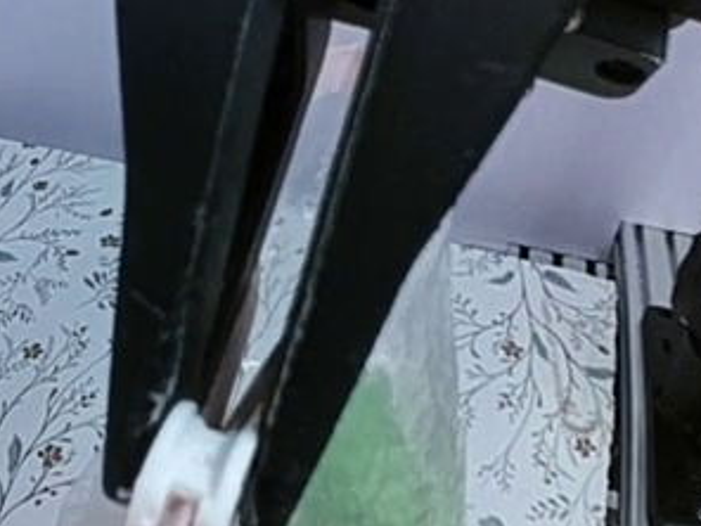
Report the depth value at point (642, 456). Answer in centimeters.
48.6
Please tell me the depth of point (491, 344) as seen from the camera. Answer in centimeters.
56.0
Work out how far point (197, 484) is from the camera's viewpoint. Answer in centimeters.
7.2
